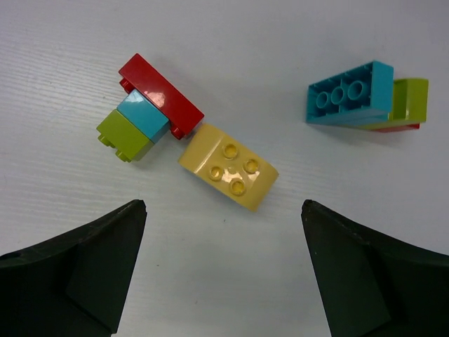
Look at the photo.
Q1. If you walked around to the far side and faced the camera, would the blue brick at x=356, y=96 be on your left or right relative to the green brick at x=119, y=133?
(A) left (B) right
A1. A

Q2. Looking at this photo, which side of the green brick at x=119, y=133 holds the blue brick at x=356, y=96, left or right?
(A) left (B) right
A2. B

